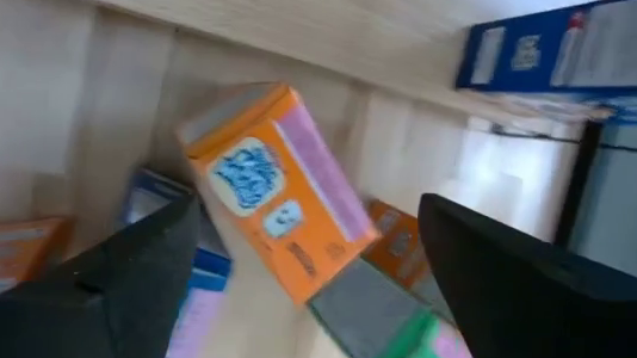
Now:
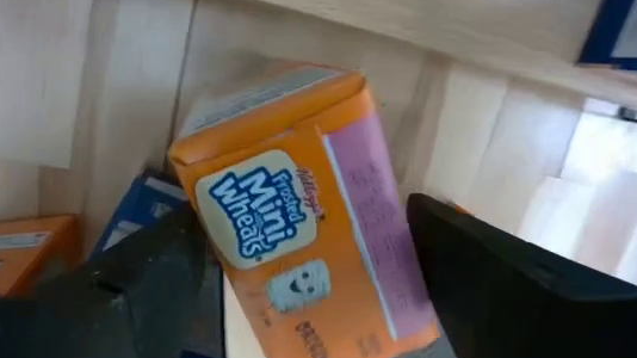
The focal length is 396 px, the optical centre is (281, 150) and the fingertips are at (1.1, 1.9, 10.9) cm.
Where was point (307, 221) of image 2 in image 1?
[278, 177]
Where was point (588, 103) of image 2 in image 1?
[470, 122]
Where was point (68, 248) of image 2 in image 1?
[61, 246]
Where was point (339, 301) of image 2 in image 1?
[309, 223]
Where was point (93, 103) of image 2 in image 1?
[87, 120]
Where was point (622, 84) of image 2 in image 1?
[482, 103]
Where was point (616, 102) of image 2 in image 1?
[485, 118]
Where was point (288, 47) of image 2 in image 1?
[247, 76]
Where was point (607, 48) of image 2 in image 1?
[468, 77]
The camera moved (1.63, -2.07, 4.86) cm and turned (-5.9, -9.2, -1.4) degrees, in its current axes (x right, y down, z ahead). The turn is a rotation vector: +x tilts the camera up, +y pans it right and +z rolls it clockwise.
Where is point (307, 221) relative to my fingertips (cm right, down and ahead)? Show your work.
In image 1: (278, 177)
Lens distortion: small
Corrected for the turn = (278, 177) rotated by (5.9, 9.2, 1.4) degrees = (342, 137)
Parallax in y = 137 − 221 = -84 px
Pixels from centre = 137 − 150 = -13 px
Depth = (focal length × move down − pixels from centre × move ahead) / parallax = (396 × (-2.07) − (-13) × 4.86) / (-84) = (-819.72 − (-63.18)) / (-84) = -756.54 / (-84) = 9.0 cm
Right of the camera = (x − centre x) × depth / focal length = (307 − 281) × 9.0 / 396 = 0.6 cm
Down from the camera = (y − centre y) × depth / focal length = (221 − 150) × 9.0 / 396 = 1.6 cm
From the fingertips = (right, down, depth) − fingertips = (0.6, 1.6, 9.0) − (1.1, 1.9, 10.9) = (-0.5, -0.3, -1.9) cm
If I closed now, would that point be between the fingertips? yes
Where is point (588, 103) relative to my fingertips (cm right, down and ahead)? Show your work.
In image 1: (470, 122)
Lens distortion: small, but the parallax is too slight for a reliable depth
Estimated depth ≈ 23.1 cm
Right of the camera ≈ 18.2 cm
Down from the camera ≈ -2.8 cm
From the fingertips = (right, down, depth) − fingertips = (18.2, -2.8, 23.1) − (1.1, 1.9, 10.9) = (17.1, -4.7, 12.2) cm
If I closed now, would that point be between the fingertips? no
